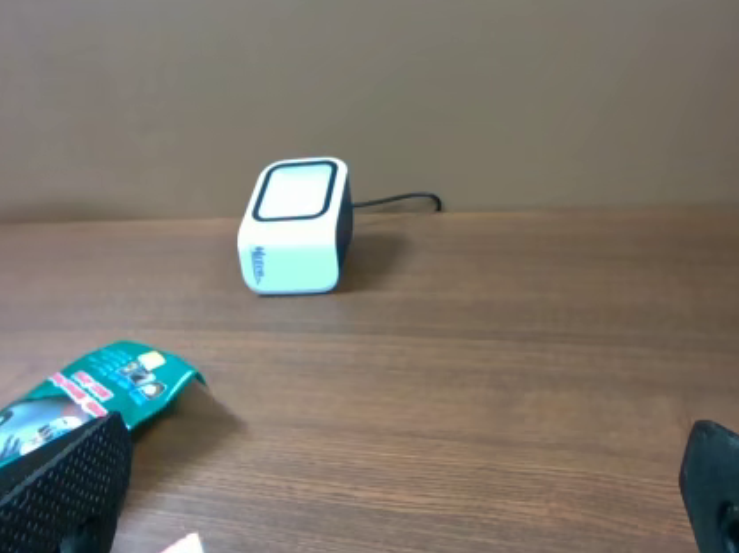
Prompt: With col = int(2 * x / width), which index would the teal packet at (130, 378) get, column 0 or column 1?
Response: column 0

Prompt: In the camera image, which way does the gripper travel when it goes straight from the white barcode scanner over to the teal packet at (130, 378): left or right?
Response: left

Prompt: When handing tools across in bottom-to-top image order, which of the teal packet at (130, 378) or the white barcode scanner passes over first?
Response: the teal packet

